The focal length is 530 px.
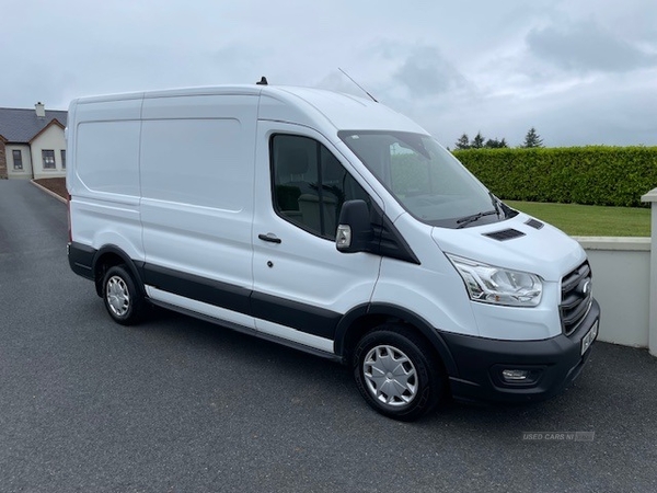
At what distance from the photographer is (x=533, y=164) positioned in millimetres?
17750

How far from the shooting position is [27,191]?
91.9 feet

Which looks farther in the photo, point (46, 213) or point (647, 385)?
point (46, 213)

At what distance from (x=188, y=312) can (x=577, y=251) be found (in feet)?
11.5

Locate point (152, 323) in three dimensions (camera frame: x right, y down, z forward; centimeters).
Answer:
(-200, 88, 607)

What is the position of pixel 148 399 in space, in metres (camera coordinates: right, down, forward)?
(-1.41, 1.20, 4.19)

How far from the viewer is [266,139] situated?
4328 mm

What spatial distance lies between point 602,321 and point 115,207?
5166 millimetres

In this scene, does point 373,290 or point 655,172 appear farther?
point 655,172

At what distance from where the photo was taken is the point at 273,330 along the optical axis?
4500mm

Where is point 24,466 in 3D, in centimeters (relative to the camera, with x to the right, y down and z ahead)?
(-186, 135, 328)

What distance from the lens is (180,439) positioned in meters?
3.60

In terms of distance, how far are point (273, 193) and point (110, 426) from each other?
2.08 meters

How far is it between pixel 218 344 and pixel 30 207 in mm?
17762

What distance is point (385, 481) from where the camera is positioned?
3.17 meters

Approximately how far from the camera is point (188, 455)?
3.41 m

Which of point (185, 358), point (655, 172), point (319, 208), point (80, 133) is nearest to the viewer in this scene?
point (319, 208)

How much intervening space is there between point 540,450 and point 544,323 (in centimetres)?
88

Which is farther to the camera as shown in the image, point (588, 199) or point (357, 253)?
point (588, 199)

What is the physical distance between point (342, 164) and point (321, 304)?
3.50 ft

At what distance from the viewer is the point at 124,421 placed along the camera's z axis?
3.84 m

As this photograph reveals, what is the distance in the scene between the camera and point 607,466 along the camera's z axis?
3.33 metres

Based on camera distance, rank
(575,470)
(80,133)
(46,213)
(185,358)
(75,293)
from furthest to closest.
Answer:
1. (46,213)
2. (75,293)
3. (80,133)
4. (185,358)
5. (575,470)
